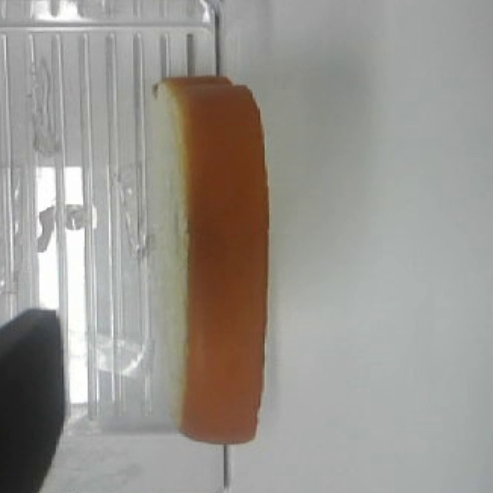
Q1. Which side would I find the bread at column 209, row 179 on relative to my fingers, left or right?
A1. left

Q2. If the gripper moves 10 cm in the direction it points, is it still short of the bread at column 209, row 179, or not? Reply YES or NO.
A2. NO

